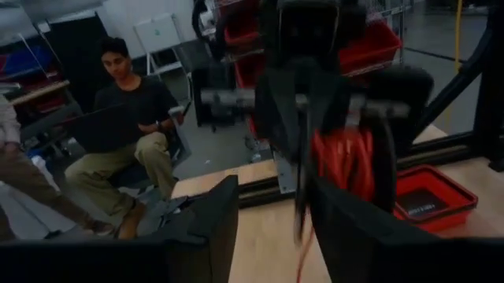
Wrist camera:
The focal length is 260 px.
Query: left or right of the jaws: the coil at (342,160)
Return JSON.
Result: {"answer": "right"}
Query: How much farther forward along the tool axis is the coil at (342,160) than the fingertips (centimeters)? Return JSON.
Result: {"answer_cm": 1.9}
